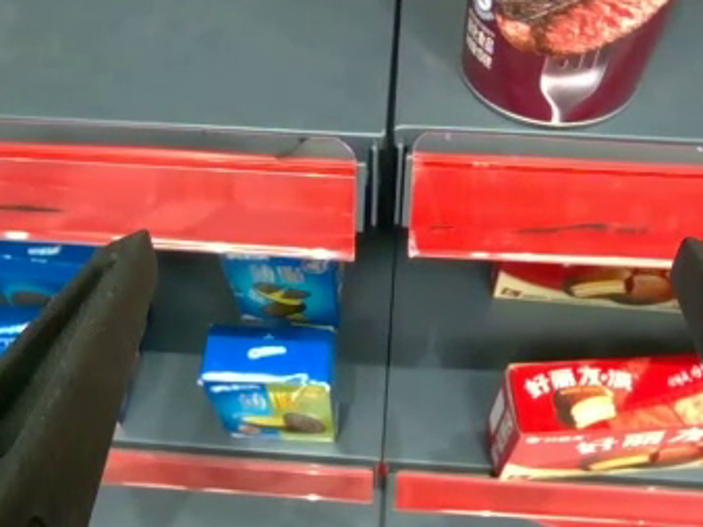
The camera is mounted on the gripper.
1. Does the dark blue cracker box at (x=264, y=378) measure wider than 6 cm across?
yes
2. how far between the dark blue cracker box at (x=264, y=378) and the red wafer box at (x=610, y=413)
24.4 cm
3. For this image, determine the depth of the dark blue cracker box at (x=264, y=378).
47.1 cm
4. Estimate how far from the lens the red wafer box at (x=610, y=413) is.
47.6 cm
